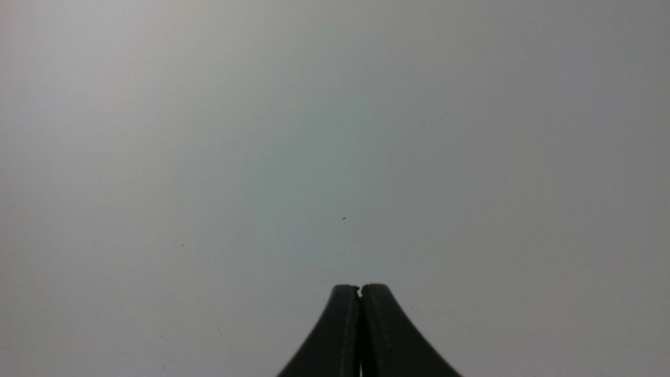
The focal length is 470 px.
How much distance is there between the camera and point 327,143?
0.65 metres

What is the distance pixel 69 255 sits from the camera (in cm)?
78.8

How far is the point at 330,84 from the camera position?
64.8cm

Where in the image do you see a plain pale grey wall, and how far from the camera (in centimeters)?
(335, 131), 64.8 centimeters

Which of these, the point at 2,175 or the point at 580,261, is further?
the point at 2,175

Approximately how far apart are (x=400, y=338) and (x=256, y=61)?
2.114 ft

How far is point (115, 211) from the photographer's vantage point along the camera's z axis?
758 millimetres

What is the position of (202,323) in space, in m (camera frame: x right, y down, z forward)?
(-0.217, 0.193, 0.724)

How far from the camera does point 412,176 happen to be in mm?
621

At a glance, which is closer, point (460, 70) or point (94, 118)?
point (460, 70)

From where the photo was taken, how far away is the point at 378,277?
640 mm

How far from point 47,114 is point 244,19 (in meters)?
0.38

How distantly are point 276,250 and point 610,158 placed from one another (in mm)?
443

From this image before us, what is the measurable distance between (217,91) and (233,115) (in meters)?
0.04

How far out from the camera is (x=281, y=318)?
68.5cm

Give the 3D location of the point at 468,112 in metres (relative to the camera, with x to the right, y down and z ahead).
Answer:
(0.156, -0.107, 0.598)

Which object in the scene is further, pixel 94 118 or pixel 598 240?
pixel 94 118

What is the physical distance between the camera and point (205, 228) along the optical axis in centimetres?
71.3
